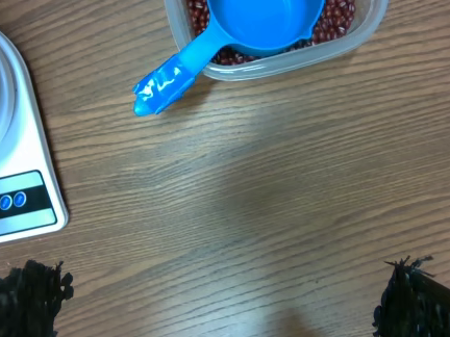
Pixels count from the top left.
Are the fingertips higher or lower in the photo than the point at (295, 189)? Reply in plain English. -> The fingertips are lower in the photo.
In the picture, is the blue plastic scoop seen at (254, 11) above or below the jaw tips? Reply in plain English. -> In the picture, the blue plastic scoop seen at (254, 11) is above the jaw tips.
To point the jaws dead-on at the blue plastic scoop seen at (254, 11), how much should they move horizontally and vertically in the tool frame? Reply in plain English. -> Correction is 22 millimeters to the right and 68 millimeters up.
